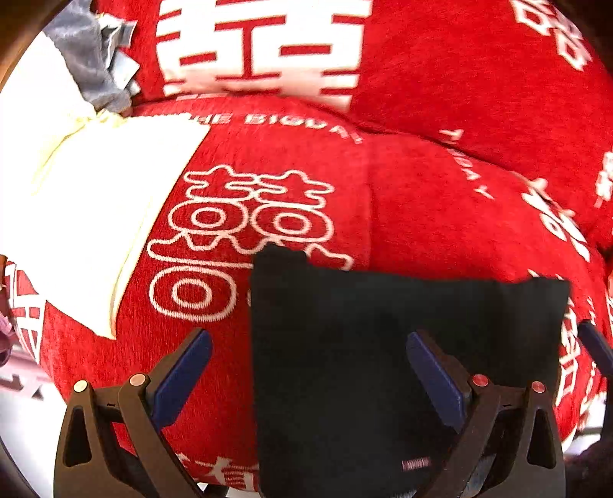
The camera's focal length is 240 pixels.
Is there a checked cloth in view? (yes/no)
No.
